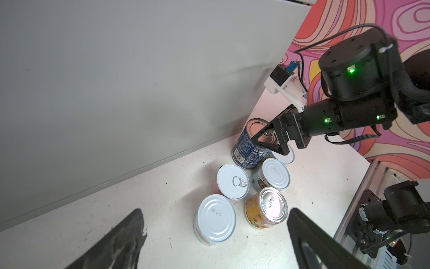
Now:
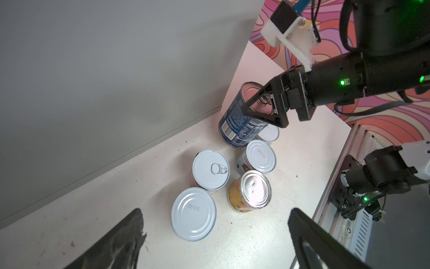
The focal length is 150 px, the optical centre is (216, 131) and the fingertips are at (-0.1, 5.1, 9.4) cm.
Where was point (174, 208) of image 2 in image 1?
[200, 210]
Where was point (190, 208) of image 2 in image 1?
[213, 212]
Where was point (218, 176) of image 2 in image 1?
[239, 188]
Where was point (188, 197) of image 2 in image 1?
[212, 202]
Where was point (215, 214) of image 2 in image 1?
[234, 222]
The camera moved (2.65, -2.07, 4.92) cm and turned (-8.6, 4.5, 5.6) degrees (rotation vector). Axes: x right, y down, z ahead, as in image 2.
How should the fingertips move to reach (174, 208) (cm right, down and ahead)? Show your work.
Same point in image 1: (200, 210)
Lens distortion: small
Corrected for the turn = (200, 210) rotated by (8.6, -4.5, -5.6) degrees = (196, 185)
Shift in y = 185 - 208 = -23 px
Pixels from centre = 185 - 131 = 54 px
Depth = (focal length * move down - pixels from centre * move ahead) / shift = (150 * (-2.07) - 54 * 4.92) / (-23) = (-310.5 - 265.68) / (-23) = -576.18 / (-23) = 25.1 cm
Right of the camera ~ -6.9 cm
Down from the camera ~ 11.9 cm
From the fingertips = (right, down, depth) - fingertips = (-6.9, 11.9, 25.1) - (-0.1, 5.1, 9.4) = (-6.8, 6.8, 15.7) cm
Between the fingers? no
